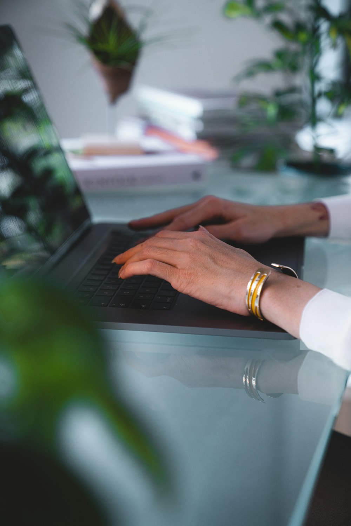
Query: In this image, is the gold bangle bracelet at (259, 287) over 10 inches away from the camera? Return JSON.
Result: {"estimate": true}
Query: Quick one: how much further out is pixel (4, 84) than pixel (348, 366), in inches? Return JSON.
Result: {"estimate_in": 9.4}
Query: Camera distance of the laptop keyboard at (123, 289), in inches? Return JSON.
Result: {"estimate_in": 35.7}
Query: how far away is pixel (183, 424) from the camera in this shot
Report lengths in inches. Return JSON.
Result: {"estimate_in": 27.0}
